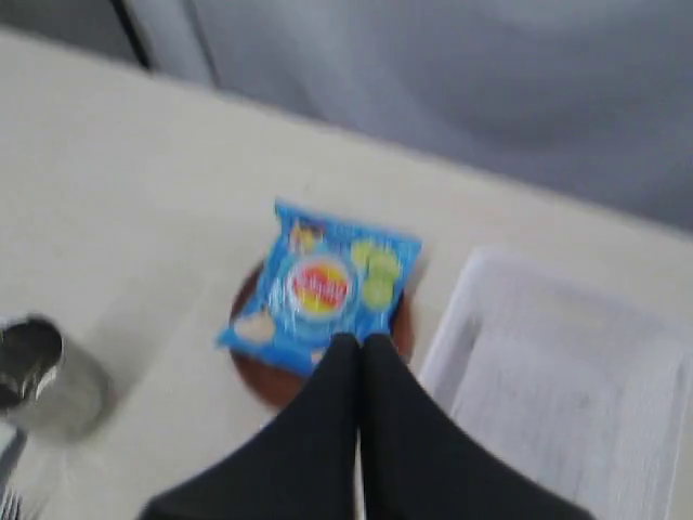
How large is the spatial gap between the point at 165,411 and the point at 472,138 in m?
0.579

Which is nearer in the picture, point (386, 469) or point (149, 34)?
point (386, 469)

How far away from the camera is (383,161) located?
1.725 feet

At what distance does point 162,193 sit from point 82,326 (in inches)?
5.65

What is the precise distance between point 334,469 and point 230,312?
402 mm

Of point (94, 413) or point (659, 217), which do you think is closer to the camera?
point (94, 413)

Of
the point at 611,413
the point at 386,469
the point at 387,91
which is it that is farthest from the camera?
the point at 387,91

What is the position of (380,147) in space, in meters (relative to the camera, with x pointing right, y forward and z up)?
(0.035, 0.536, 0.091)

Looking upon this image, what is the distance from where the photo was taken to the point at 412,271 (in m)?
0.466

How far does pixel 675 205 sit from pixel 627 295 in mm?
419

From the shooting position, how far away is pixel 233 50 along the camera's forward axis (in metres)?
0.838

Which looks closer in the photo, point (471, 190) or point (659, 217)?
point (471, 190)

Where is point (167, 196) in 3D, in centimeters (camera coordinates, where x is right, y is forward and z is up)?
(-17.4, 52.4, 4.1)

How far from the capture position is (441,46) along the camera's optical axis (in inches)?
27.50

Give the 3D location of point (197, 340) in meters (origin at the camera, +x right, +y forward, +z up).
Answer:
(-0.124, 0.448, -0.085)

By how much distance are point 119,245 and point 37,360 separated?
14.7 cm

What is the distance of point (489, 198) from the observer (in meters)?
0.496

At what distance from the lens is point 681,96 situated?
0.632m

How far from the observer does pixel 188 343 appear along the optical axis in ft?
1.467

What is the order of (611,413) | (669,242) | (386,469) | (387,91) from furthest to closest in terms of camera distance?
(387,91) → (669,242) → (611,413) → (386,469)

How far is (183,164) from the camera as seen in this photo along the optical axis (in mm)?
542

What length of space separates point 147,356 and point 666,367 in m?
0.398

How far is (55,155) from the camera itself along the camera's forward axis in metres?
0.559
